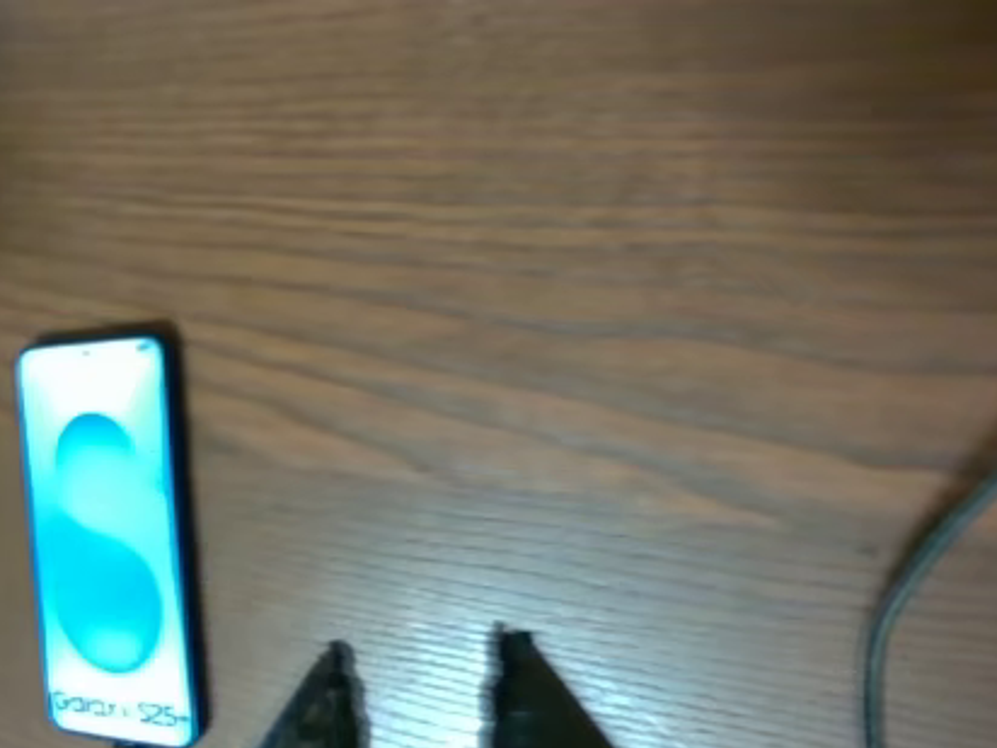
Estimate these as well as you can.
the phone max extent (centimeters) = 16.1
